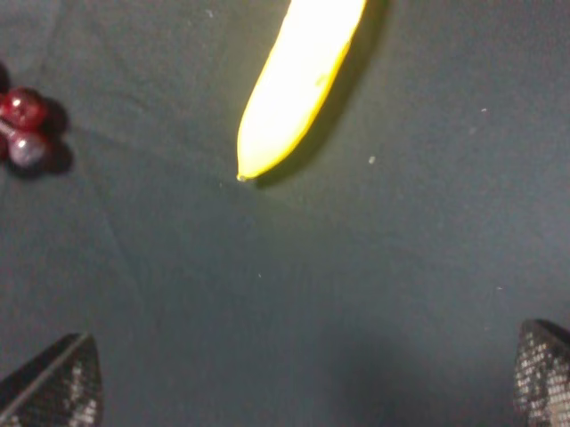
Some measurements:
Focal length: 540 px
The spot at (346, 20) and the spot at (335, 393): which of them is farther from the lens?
spot at (335, 393)

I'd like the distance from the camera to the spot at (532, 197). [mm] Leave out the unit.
291

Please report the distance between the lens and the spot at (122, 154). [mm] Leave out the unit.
282

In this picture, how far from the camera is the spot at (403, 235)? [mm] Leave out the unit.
292

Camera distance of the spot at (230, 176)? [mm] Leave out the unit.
285

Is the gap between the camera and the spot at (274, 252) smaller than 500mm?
yes

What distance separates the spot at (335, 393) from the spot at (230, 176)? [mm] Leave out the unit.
133

